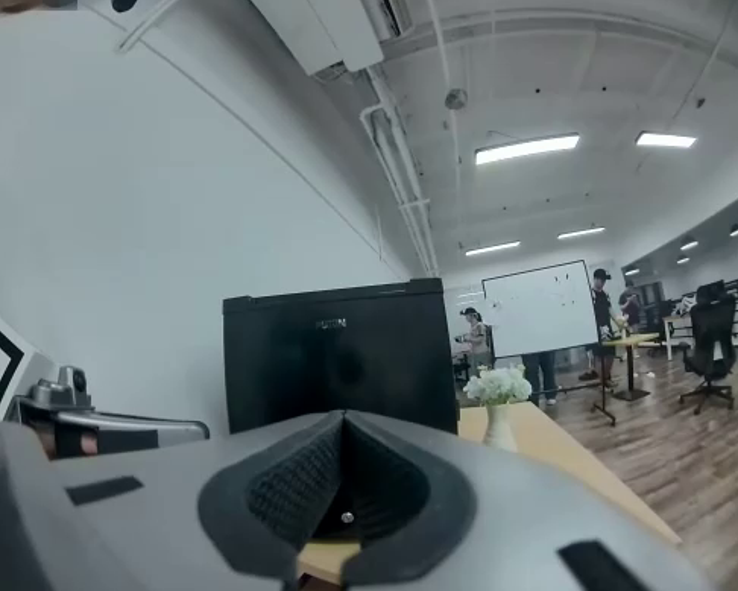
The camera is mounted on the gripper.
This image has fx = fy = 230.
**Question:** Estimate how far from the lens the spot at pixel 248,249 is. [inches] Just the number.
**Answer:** 32.0

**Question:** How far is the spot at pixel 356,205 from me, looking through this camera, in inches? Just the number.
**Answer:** 89.3

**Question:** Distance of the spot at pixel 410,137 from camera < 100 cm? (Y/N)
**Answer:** N

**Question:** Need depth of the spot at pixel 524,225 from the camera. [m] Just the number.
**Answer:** 4.822

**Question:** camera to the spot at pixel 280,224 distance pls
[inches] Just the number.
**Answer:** 40.7

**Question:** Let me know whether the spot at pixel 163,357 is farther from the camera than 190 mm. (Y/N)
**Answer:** Y

